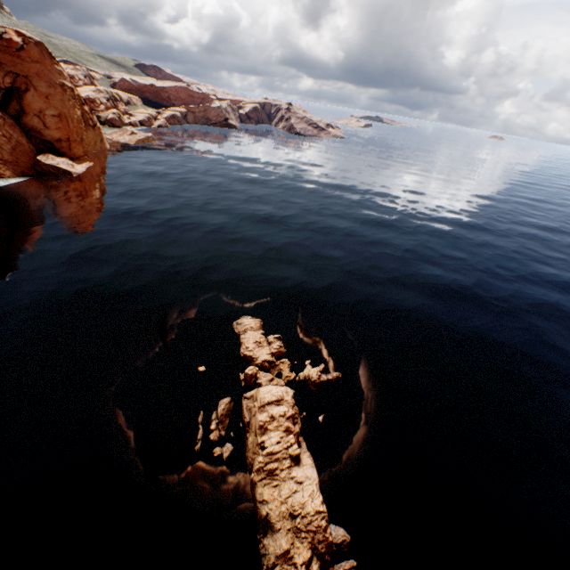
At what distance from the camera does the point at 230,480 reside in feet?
49.9

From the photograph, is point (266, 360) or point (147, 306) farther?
point (147, 306)

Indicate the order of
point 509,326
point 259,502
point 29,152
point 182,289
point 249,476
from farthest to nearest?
point 29,152, point 509,326, point 182,289, point 249,476, point 259,502

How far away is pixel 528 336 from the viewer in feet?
94.0

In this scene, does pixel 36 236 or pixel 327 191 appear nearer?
pixel 36 236

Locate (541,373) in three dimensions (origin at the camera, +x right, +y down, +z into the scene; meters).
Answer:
(22.07, 7.64, 24.56)

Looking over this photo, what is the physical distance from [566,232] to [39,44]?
10571 cm

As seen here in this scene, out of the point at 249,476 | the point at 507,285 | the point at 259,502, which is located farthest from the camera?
the point at 507,285

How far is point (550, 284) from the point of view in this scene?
38.5 metres

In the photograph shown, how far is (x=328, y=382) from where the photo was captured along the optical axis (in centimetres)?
2097

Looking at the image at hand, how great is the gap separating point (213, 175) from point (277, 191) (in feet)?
47.9

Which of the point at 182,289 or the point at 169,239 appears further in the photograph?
the point at 169,239

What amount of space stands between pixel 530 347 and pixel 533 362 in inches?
87.0

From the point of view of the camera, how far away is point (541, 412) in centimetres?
2123

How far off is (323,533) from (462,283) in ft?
107

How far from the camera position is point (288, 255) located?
3612 centimetres

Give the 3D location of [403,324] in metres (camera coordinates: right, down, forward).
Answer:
(11.46, 3.85, 27.67)

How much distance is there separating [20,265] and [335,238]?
3656 centimetres

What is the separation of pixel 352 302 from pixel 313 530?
19.9m

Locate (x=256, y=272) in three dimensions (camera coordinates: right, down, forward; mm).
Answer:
(-3236, -1344, 31859)

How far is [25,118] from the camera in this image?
49594 millimetres

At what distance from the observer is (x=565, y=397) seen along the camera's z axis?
2272 cm

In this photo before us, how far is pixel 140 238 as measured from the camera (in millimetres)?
35000
